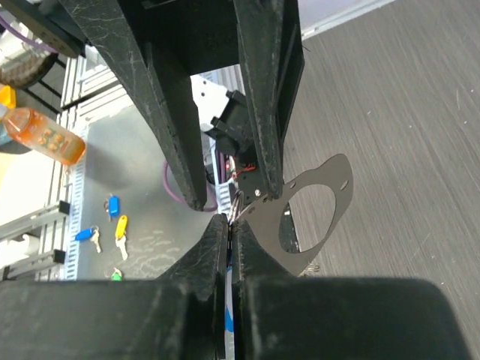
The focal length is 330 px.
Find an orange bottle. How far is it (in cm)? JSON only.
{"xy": [44, 135], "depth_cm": 70.1}
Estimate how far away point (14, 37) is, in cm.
108.6
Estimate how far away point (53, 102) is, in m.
1.717
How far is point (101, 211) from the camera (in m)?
0.706
